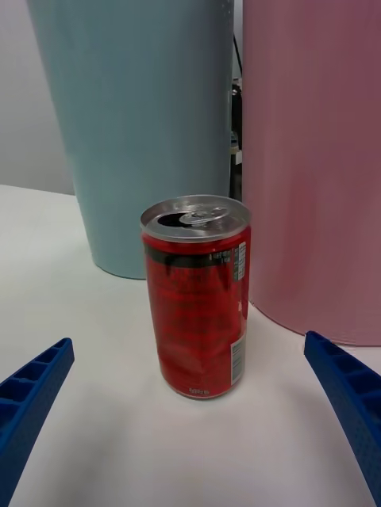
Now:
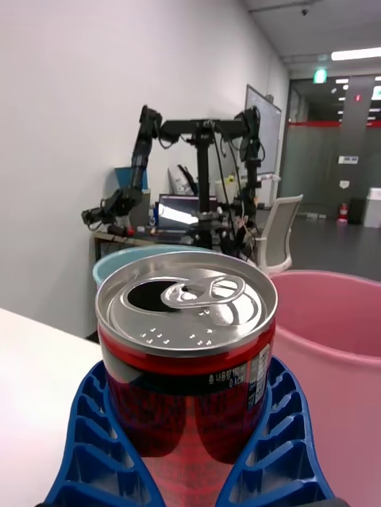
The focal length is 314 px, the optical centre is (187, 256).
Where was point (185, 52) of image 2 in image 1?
out of view
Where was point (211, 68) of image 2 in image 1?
out of view
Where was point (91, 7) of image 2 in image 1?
out of view
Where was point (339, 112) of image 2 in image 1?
out of view
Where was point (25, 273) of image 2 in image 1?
[32, 186]
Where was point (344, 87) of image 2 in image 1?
out of view
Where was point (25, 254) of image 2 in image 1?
[28, 165]
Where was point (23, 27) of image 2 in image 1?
out of view
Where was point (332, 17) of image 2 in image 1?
out of view
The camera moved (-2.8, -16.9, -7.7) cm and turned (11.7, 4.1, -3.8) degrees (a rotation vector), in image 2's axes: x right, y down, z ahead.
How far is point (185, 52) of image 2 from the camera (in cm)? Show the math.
In image 1: out of view, so can't triangulate
Depth by eye ≈ 246.9 cm
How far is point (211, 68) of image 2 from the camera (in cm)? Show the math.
In image 1: out of view, so can't triangulate
Depth by eye ≈ 293.3 cm
